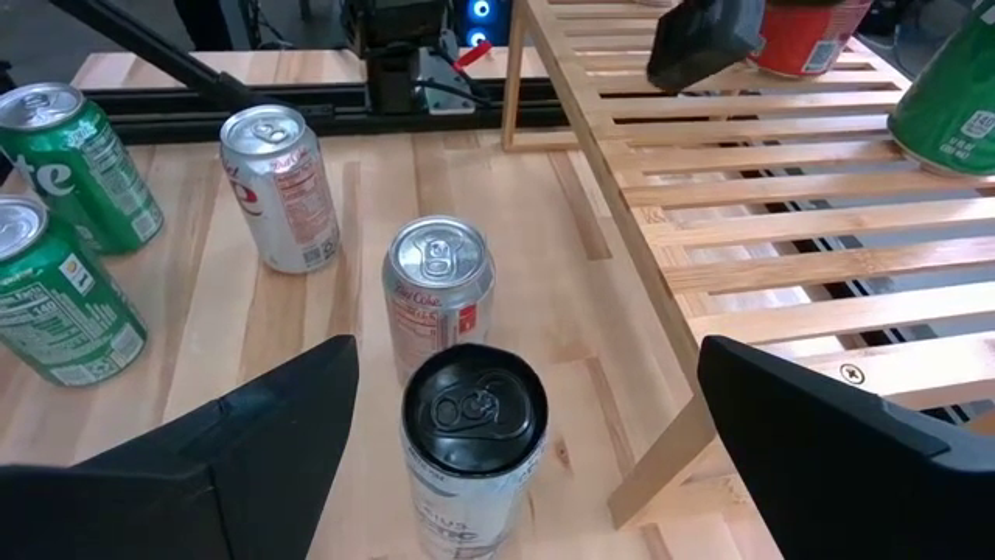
1. Tallying items from right to left across the image, does the black-topped can @ <474, 414> get tallied before the silver can @ <271, 150>?
Options: no | yes
yes
2. The red can @ <806, 31> would vanish from the frame earliest under a pan in which direction, right or left?
Options: right | left
left
3. If the camera were pointing due south, would the black-topped can @ <474, 414> be east or west of the silver can @ <271, 150>?
Options: east | west
west
4. Would the lens need a shorter focus distance for the black-topped can @ <474, 414> than for the red can @ <806, 31>?
Options: no | yes
yes
5. Which of the red can @ <806, 31> or the silver can @ <271, 150> would a wiper moving downward from the image's top border reach sooner?
Options: the red can | the silver can
the red can
6. Under the convention that brightness falls off with distance from the lens in a depth image, which object shows up more dimly, the black-topped can @ <474, 414> or the red can @ <806, 31>?
Options: the black-topped can | the red can
the red can
